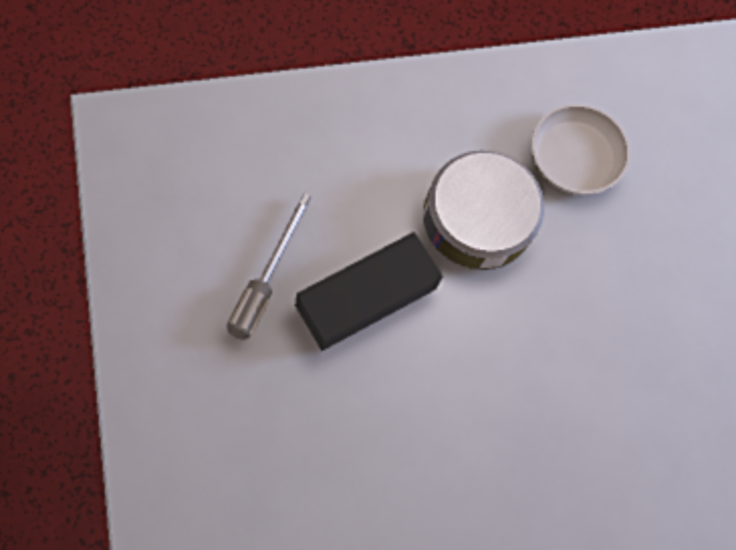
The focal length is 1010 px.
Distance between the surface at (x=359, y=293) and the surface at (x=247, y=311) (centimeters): 8.2
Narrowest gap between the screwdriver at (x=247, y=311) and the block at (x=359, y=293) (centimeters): 1.8
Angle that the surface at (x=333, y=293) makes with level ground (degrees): 0
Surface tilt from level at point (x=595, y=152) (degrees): 0
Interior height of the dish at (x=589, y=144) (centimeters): 1.3
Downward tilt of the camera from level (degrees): 70
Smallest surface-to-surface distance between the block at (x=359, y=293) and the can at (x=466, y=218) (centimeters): 1.5
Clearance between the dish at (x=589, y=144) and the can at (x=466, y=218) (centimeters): 1.4
